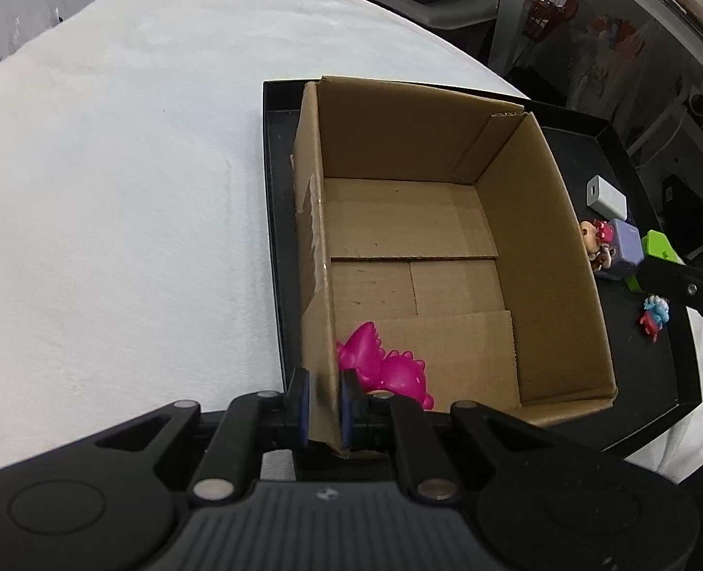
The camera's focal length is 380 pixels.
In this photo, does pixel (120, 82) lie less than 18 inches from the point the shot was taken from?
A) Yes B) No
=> A
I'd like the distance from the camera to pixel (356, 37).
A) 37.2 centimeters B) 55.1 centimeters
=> A
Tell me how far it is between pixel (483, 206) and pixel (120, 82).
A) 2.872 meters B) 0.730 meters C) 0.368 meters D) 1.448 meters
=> C
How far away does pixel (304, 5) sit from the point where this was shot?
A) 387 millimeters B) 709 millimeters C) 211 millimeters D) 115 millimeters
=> A
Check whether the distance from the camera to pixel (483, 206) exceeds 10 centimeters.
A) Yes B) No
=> A
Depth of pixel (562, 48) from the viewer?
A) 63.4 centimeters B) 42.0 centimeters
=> A
